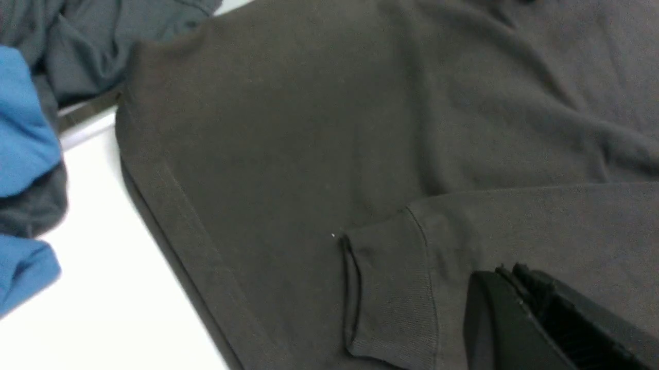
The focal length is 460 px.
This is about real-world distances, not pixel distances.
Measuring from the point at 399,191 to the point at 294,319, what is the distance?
11.0 cm

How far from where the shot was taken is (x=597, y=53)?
0.39 meters

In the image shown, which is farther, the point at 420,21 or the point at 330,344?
the point at 420,21

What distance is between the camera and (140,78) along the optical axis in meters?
0.30

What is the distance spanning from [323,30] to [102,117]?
164 mm

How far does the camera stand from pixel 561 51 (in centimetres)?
38.2

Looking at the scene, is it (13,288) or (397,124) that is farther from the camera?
(397,124)

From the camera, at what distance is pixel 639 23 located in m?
0.40

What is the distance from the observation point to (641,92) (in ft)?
1.26

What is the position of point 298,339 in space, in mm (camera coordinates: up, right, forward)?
(-90, -20, 280)

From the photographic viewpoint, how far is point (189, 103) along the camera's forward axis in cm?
30.9

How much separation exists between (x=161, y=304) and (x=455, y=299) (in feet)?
0.60

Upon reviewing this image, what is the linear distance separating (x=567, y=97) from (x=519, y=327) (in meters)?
0.33

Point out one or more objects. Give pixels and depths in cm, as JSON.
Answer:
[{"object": "cuff", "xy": [391, 287], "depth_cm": 29.8}]

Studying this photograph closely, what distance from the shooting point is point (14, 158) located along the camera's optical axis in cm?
24.9

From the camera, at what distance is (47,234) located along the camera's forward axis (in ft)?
0.90

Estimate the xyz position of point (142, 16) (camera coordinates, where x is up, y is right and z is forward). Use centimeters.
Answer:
(11.8, -12.7, 31.5)

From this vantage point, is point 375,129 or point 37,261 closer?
point 37,261
